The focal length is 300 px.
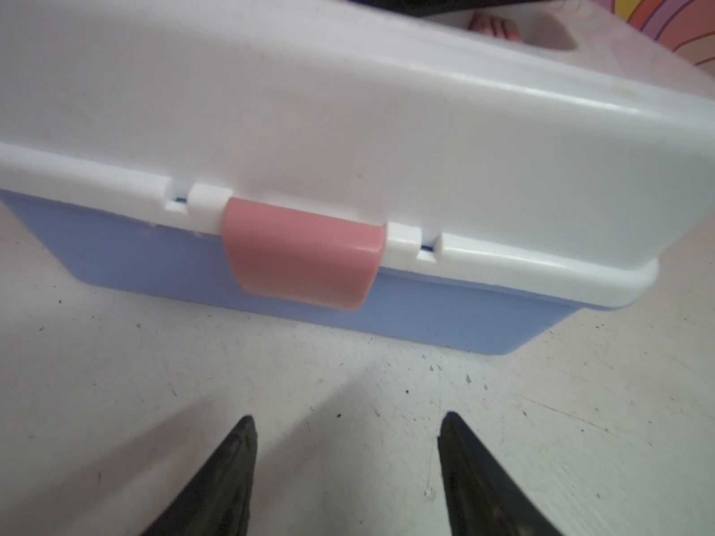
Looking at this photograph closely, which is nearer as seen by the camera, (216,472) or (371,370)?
(216,472)

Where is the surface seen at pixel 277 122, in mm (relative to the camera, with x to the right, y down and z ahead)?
(-20, -34, 72)

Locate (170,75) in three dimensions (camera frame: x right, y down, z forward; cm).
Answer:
(-4.3, -4.1, 6.6)

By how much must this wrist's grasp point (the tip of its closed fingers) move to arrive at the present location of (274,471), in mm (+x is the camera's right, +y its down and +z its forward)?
(-30, 28, 28)

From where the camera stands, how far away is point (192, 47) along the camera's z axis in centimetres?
6.2

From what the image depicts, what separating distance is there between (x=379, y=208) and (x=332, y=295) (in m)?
0.031

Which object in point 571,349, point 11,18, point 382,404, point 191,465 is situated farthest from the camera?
point 571,349

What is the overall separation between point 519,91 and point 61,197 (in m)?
0.128

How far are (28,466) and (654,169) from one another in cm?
21.6

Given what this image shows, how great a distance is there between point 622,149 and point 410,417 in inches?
4.85

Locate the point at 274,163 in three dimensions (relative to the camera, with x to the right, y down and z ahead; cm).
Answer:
(-2.3, -2.7, 8.1)

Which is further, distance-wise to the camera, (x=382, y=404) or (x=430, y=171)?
(x=382, y=404)

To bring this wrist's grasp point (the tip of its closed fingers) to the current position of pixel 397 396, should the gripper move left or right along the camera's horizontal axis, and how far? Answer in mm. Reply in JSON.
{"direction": "right", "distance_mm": 24}

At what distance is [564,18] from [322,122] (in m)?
0.102

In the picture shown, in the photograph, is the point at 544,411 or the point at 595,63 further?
the point at 544,411

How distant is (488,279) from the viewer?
0.101 m

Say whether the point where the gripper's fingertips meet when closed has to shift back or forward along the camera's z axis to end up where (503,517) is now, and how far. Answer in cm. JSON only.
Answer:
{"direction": "back", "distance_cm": 3.4}

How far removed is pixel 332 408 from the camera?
0.460ft

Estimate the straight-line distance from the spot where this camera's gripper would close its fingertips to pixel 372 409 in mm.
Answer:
51

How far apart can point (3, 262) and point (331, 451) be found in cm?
18.6

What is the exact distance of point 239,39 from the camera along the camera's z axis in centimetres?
6.1

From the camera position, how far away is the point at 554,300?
11.3cm

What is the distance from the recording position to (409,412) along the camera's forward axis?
146 millimetres

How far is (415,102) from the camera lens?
0.067 m

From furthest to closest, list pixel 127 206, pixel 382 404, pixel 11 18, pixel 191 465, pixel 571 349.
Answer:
pixel 571 349 → pixel 382 404 → pixel 191 465 → pixel 127 206 → pixel 11 18

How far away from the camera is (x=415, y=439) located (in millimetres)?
140

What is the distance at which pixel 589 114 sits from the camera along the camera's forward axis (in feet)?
0.223
